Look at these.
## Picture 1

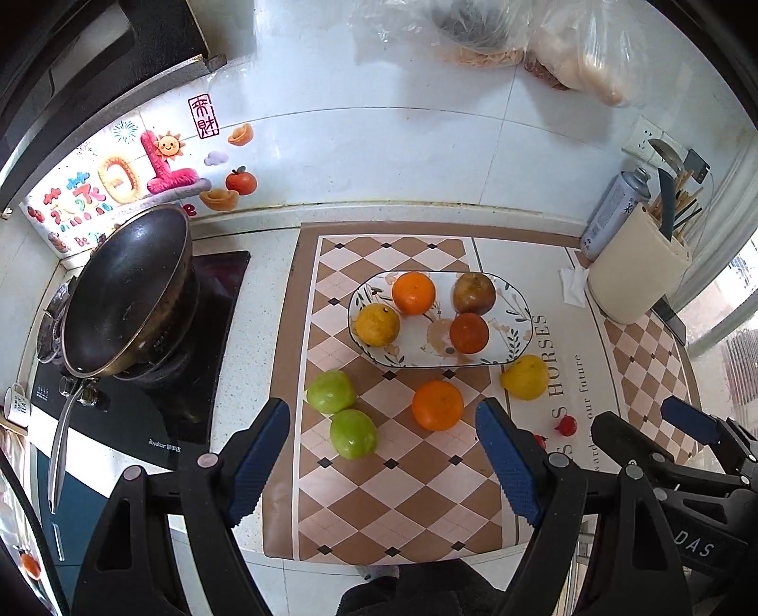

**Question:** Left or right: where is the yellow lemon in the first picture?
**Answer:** Right.

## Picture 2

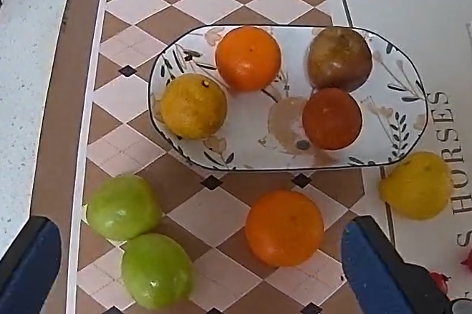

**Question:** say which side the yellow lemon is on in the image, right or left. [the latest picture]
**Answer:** Right.

